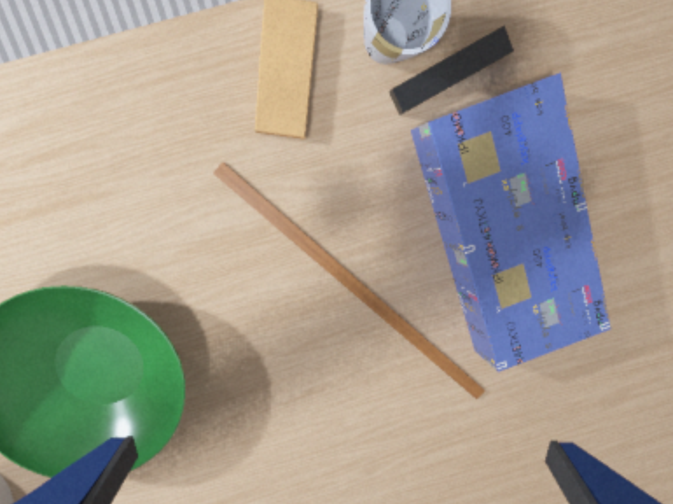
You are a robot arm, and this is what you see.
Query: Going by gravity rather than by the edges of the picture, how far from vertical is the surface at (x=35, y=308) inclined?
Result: 46 deg.
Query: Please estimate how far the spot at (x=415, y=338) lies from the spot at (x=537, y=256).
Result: 11.3 centimeters.
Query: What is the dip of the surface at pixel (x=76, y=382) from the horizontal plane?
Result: 0 deg.
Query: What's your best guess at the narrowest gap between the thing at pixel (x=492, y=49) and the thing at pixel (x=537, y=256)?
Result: 1.3 centimeters.
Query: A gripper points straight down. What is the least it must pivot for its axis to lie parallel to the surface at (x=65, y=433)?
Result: 52 deg.
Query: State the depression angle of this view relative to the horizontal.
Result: 79 deg.
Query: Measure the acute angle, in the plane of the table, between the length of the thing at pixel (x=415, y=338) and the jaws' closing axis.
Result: 42 deg.
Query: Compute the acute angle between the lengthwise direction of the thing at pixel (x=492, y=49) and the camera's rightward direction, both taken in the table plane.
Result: 28 deg.
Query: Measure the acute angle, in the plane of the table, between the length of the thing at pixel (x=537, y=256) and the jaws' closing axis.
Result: 70 deg.
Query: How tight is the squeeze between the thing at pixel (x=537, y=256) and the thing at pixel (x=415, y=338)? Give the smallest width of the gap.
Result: 2.0 centimeters.
